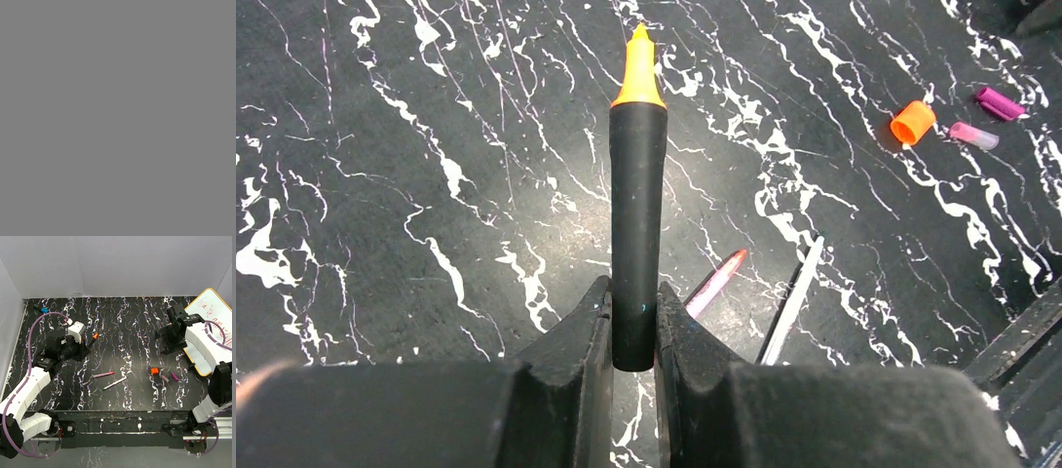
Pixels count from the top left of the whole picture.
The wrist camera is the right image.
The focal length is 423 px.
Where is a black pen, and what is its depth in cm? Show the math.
Location: (637, 215)
Endpoints: (611, 197), (661, 197)
Size in pixels = 661 - 611 = 50 px
Actual size ≈ 1.4 cm
Depth = focal length * actual size / size in pixels = 423 * 1.4 / 50 = 11.8 cm
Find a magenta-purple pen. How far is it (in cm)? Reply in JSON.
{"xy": [715, 283], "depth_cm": 30.6}
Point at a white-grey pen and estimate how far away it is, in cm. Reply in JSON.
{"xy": [793, 301], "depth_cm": 31.7}
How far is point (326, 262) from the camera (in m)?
0.268
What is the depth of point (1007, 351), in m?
0.353
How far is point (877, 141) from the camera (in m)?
0.360
